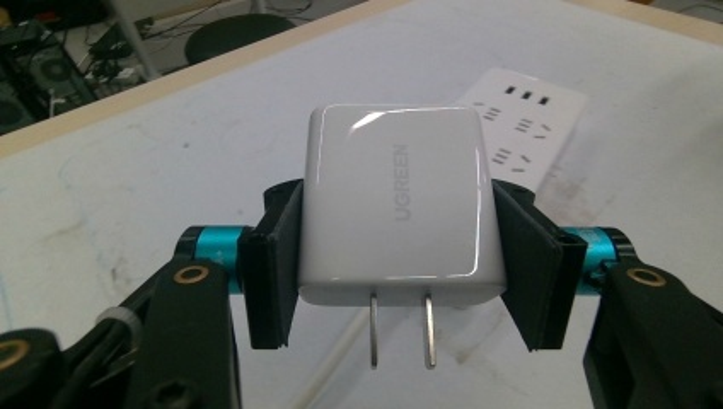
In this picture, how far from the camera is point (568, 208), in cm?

~25.7 cm.

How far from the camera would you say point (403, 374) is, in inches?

~7.2 in.

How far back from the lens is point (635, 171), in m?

~0.285 m.

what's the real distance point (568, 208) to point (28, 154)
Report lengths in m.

~0.441 m.

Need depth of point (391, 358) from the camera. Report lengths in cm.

~18.9 cm.

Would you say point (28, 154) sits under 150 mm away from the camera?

No.

